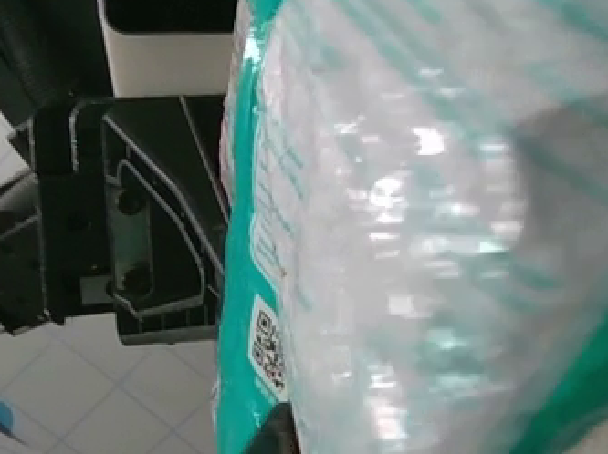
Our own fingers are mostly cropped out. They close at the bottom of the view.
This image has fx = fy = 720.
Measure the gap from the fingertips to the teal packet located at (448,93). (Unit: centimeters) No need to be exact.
5
